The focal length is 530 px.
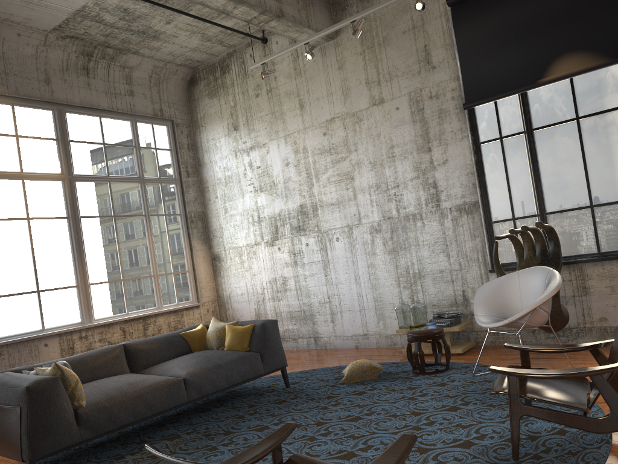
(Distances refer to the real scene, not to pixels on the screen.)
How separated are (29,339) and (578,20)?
25.9ft

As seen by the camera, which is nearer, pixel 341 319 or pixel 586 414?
pixel 586 414

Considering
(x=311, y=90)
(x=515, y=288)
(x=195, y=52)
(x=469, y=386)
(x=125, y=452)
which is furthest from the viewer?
(x=195, y=52)

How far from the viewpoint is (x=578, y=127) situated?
6225 millimetres

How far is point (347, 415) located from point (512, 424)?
1.76 metres

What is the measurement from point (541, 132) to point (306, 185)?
11.6ft

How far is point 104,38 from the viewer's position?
8.20 metres

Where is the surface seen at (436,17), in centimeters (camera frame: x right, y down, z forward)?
(168, -306, 706)

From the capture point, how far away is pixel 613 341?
371 cm

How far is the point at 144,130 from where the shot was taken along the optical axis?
30.6ft

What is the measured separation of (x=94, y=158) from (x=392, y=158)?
469cm

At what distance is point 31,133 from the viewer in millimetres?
7764

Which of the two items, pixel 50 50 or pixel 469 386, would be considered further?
pixel 50 50

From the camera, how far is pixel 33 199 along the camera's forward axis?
25.1 ft

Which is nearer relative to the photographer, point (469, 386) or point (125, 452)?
point (125, 452)

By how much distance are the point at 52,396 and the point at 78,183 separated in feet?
15.9

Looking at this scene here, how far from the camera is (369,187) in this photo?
7.87 meters

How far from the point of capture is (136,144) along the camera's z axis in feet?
30.0

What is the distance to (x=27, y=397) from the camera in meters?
4.05

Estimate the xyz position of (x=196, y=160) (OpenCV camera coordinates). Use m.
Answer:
(-2.12, -1.67, 10.08)

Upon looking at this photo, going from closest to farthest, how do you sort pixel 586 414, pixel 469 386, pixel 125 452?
pixel 586 414 → pixel 125 452 → pixel 469 386

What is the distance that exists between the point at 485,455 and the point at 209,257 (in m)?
7.29

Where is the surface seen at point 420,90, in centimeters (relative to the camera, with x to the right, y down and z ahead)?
(151, -216, 727)
